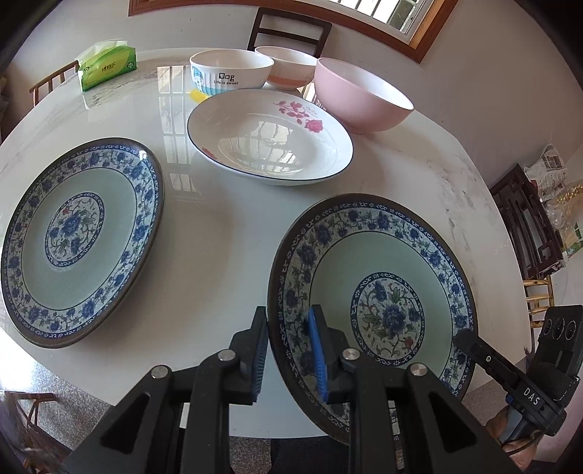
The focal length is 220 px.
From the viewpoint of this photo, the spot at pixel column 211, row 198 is 17.2 centimetres away.
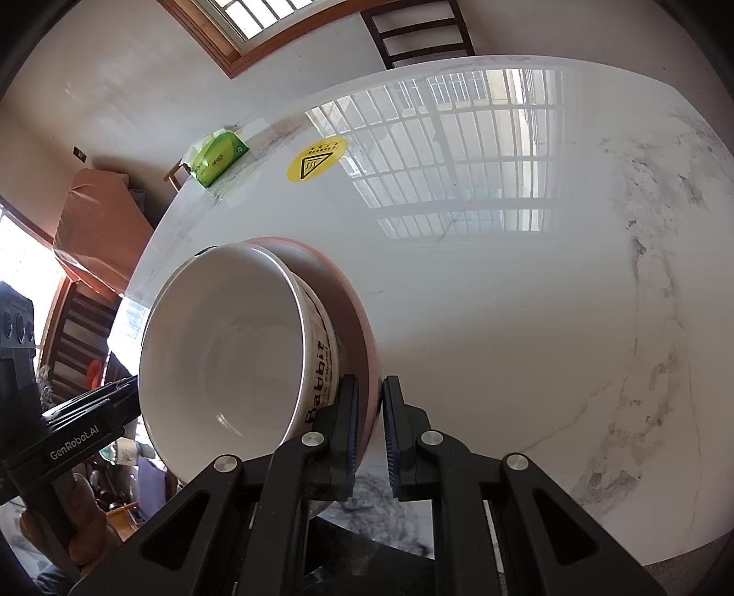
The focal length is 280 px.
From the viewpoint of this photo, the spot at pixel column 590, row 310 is 14.1 centimetres away.
